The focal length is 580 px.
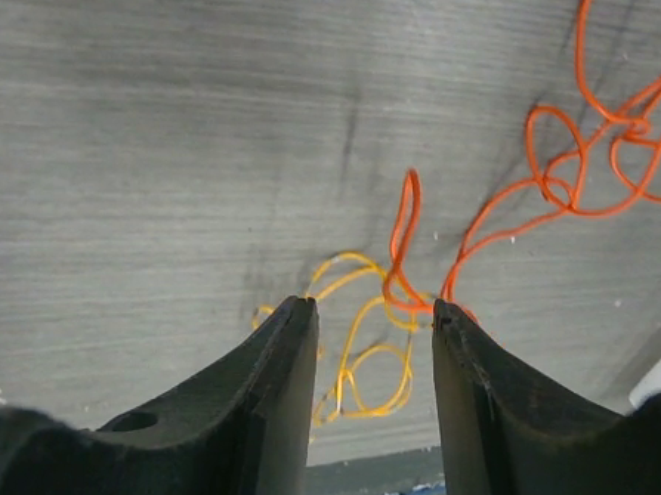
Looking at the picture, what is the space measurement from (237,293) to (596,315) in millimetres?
180

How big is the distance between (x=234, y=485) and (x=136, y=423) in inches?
0.58

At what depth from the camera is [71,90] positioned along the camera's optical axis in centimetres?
14.4

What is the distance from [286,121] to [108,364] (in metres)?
0.118

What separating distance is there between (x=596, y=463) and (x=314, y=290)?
176mm

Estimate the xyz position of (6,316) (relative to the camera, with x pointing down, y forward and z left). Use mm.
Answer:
(22, 192, 101)

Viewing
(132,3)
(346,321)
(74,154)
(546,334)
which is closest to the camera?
(132,3)

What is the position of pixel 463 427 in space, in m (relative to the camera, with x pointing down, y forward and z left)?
(0.030, 0.097, -0.023)

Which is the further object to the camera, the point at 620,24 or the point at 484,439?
the point at 620,24

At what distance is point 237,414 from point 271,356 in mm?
27

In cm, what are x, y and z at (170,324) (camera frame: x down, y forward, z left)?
(2.7, 21.1, 5.6)

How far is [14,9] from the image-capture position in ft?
0.423

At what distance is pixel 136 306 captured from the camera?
20.2 centimetres

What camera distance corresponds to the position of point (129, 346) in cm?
21.6

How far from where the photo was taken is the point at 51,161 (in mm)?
156

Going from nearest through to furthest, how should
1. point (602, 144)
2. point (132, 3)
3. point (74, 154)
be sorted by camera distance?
point (132, 3), point (74, 154), point (602, 144)

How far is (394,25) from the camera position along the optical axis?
149 mm

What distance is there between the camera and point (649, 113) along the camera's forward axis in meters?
0.189

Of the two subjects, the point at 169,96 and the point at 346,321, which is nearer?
the point at 169,96

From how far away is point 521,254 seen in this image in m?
0.229

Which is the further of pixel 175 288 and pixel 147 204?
pixel 175 288

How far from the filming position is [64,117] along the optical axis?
0.487ft

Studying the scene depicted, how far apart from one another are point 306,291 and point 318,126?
0.234 ft
